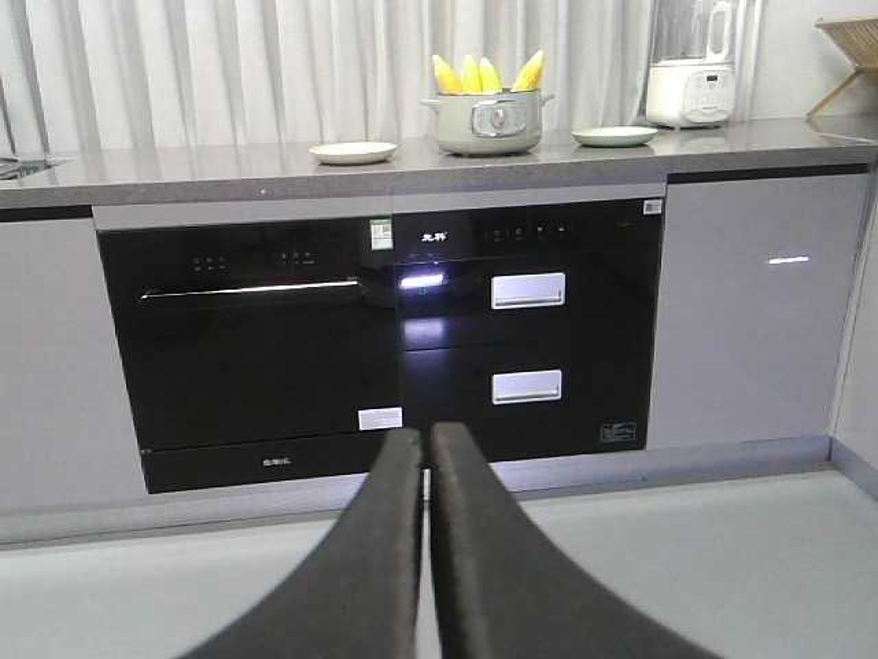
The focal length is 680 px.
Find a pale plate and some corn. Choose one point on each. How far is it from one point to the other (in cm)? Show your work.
Pale plate: pixel (343, 151), depth: about 156.1 cm
Corn: pixel (531, 72), depth: about 151.8 cm
Difference in the image plane: about 45.4 cm
Depth difference = 156.1 - 151.8 = 4.3 cm
Total distance = sqrt(difference in the image plane^2 + depth difference^2) = sqrt(45.4^2 + 4.3^2) = 45.6 cm
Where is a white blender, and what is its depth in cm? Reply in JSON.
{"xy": [690, 85], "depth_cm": 179.2}
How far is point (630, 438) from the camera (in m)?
1.66
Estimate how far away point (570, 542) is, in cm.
152.6
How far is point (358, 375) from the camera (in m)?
1.52
